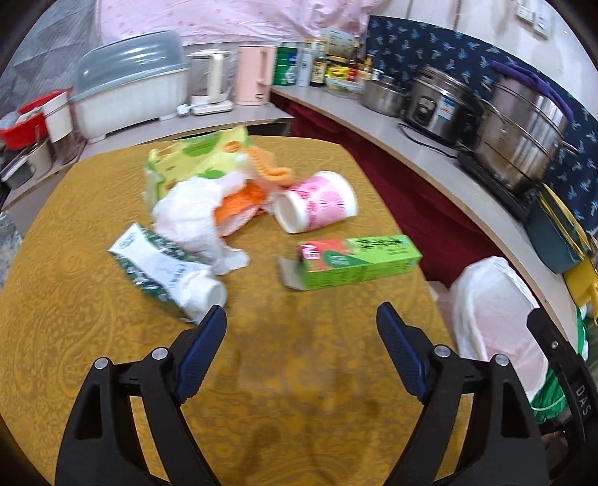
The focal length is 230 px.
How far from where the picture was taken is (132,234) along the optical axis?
192 mm

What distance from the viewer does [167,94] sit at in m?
0.495

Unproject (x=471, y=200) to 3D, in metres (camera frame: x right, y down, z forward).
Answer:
(0.384, -0.095, 0.403)

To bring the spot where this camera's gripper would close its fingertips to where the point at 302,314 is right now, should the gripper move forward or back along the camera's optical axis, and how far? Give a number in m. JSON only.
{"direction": "forward", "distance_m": 0.082}

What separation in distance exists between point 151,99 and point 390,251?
2.390 ft

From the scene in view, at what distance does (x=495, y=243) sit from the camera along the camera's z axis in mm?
342

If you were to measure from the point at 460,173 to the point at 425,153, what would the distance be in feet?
0.377

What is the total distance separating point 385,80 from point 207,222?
2.866 feet

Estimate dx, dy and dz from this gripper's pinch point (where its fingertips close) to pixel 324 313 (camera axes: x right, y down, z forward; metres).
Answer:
(0.025, 0.035, 0.087)

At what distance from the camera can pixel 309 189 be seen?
0.263m

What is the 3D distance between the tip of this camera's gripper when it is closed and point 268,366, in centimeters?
8.9

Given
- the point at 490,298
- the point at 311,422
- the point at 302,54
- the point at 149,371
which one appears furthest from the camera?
the point at 302,54

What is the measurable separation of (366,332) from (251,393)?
0.403 ft

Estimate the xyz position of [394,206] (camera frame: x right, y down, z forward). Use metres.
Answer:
(0.283, -0.108, 0.640)

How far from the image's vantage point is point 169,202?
0.217 metres

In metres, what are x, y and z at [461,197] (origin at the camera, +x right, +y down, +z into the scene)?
(0.342, -0.095, 0.393)

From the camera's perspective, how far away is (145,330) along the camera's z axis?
17.2 cm

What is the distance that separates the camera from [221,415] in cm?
13.9

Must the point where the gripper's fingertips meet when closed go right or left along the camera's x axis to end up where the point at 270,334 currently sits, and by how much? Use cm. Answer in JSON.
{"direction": "left", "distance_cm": 2.7}

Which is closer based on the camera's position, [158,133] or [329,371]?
[329,371]

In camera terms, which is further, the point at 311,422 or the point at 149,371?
the point at 311,422

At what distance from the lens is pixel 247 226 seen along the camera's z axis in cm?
27.8

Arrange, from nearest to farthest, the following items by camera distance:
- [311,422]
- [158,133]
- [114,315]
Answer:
[311,422], [114,315], [158,133]

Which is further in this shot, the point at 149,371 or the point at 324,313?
the point at 324,313

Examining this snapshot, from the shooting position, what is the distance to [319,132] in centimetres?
70.7

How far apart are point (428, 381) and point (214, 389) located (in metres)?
0.165

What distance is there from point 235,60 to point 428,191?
2.555 feet
